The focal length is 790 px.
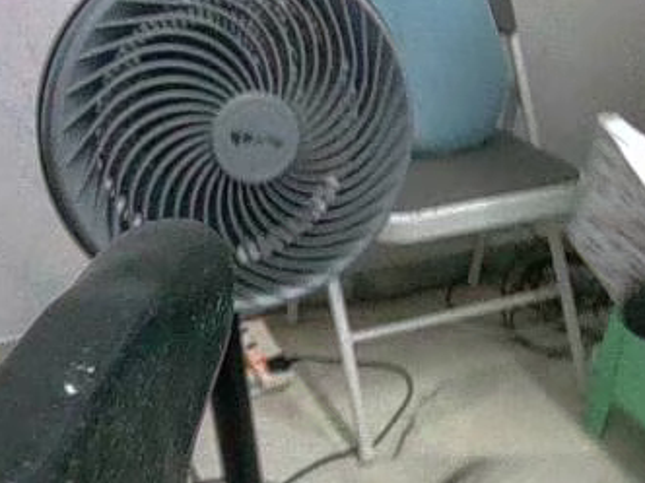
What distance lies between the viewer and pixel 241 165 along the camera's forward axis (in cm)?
54.3

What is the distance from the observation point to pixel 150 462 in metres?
0.08

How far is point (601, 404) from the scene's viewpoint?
3.770 ft

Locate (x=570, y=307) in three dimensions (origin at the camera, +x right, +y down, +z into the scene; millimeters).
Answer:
(403, 109, 1254)

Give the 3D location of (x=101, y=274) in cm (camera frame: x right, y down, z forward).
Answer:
(-2.1, 0.3, 8.0)

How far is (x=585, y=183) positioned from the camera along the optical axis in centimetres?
23.3

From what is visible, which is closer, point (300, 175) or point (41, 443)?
point (41, 443)

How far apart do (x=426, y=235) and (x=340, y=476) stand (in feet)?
1.20

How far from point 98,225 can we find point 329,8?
0.694 feet

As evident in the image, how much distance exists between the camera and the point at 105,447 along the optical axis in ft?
0.22

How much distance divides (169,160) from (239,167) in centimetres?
4.5

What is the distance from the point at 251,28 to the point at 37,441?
0.50m

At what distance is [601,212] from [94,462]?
195 mm

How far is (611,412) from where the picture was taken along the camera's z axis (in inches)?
45.32

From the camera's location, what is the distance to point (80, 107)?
0.50m

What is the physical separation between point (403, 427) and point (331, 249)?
2.260 feet

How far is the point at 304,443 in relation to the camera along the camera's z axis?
3.887 ft

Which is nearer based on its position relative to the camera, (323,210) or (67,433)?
(67,433)

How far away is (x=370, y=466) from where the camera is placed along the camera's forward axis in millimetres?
1139

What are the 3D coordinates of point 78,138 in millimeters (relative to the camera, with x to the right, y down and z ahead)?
(-147, -63, 505)
